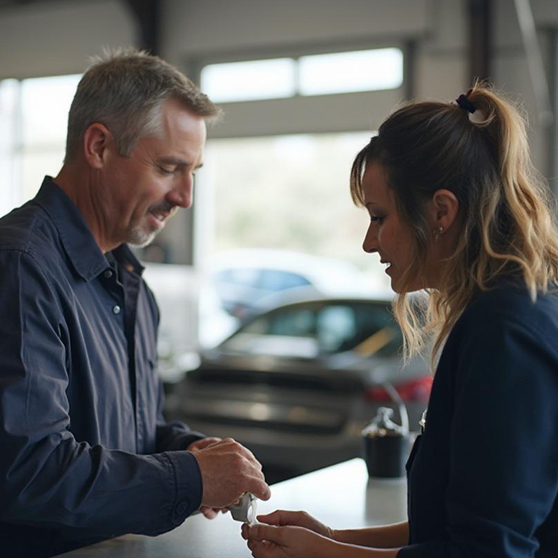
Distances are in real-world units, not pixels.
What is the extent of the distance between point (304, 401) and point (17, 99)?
6834mm

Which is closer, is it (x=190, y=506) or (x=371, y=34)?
(x=190, y=506)

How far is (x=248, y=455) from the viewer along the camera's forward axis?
5.27 feet

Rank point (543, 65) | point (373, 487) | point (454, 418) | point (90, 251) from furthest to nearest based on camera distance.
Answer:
1. point (543, 65)
2. point (373, 487)
3. point (90, 251)
4. point (454, 418)

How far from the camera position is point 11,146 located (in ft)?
21.9

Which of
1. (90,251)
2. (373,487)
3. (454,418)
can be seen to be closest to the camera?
(454,418)

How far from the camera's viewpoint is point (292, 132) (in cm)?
854

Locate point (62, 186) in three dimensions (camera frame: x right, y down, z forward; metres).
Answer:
(-0.43, -0.18, 1.88)

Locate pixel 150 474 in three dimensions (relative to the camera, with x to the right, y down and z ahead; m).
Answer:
(-0.20, 0.31, 1.48)

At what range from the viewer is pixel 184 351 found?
6.54 metres

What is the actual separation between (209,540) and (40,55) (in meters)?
8.83

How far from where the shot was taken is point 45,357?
4.91ft

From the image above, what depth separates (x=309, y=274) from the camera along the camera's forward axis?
9.75 metres

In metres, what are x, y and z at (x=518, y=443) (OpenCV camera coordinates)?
(0.30, 0.21, 1.21)

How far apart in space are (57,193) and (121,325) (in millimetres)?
290

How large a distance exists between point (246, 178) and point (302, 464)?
241 inches

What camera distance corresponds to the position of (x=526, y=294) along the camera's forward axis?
128cm

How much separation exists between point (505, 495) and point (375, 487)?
92 cm

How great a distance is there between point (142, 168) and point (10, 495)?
0.74m

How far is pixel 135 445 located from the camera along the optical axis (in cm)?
186

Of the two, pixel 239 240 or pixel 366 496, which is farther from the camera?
pixel 239 240

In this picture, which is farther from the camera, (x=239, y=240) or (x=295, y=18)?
(x=239, y=240)

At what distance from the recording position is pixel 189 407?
15.5ft
